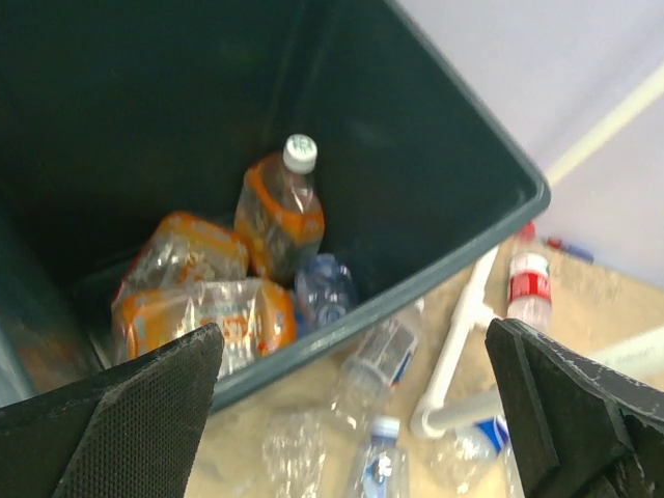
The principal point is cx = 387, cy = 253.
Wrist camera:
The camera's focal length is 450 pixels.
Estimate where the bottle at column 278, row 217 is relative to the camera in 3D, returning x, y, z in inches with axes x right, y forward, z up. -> (-4.4, 18.0, 1.4)
